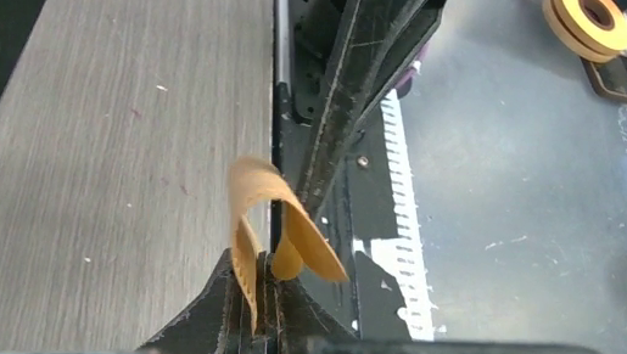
Comparing how far the surface at (111, 197) and the surface at (520, 46) are from the camera, the nearer is the surface at (111, 197).
The surface at (4, 298) lies at roughly thirty centimetres from the camera.
In this photo, of the surface at (302, 209) and the surface at (455, 332), the more distant one is the surface at (455, 332).
The camera sees the surface at (356, 153) at a depth of forty-eight centimetres.
The distance between the camera and the surface at (27, 201) comes out to thirty-three centimetres.
As the crow flies, the surface at (4, 298) to the surface at (302, 209) is twenty-seven centimetres.
A straight line from the surface at (455, 332) to the surface at (111, 197) would be twenty-nine centimetres long.
